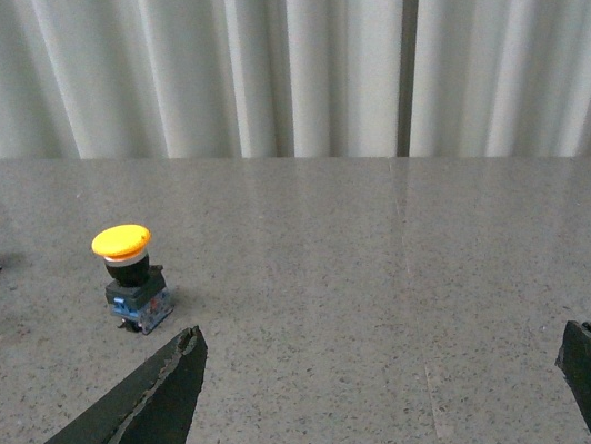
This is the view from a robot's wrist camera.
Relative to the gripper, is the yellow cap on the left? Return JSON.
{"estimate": true}
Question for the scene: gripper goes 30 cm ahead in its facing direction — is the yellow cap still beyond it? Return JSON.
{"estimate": false}
